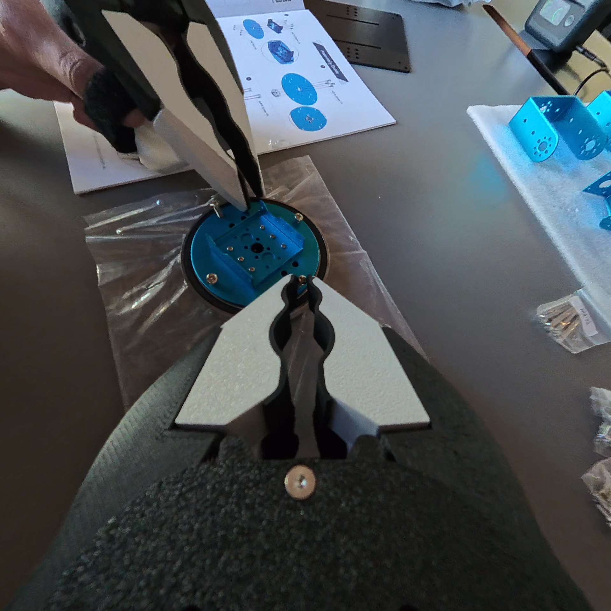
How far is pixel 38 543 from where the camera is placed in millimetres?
115

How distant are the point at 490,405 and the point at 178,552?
18.3cm

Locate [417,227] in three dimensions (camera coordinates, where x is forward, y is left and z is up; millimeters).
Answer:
(210, -92, 64)

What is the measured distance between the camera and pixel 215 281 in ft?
0.50

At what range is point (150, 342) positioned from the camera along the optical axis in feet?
0.50

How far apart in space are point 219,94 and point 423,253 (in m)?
0.18

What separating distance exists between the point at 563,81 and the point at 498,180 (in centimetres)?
23.8

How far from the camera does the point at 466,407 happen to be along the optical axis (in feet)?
0.22

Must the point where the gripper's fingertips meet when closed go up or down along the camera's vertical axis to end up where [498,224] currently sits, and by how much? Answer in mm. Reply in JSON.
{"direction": "up", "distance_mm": 55}

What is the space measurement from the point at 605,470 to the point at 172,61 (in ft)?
1.10

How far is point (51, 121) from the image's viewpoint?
0.682 feet

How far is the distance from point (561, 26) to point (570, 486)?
1.755ft

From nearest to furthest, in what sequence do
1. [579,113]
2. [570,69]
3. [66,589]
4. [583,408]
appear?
[66,589]
[583,408]
[579,113]
[570,69]

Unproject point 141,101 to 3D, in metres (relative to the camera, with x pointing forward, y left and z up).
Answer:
(0.129, 0.083, 0.103)

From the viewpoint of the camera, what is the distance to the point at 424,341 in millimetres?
173

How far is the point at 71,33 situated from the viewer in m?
0.12

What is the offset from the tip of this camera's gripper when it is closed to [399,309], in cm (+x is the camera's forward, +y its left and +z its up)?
(2.8, -6.7, -1.8)

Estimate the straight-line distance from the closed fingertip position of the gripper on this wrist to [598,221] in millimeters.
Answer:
281

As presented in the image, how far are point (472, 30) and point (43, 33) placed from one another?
486 mm

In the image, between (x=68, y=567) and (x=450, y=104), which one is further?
(x=450, y=104)

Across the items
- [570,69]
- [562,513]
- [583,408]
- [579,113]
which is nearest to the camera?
[562,513]

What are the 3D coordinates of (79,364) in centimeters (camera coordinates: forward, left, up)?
(14.4, 12.7, -3.3)

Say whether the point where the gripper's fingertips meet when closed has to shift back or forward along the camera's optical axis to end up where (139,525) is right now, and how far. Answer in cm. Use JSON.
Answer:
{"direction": "back", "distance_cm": 10.8}

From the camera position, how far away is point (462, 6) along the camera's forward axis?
1.235 ft

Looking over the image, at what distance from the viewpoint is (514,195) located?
0.24 metres

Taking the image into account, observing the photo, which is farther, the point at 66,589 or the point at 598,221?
the point at 598,221

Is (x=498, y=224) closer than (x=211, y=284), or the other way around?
(x=211, y=284)
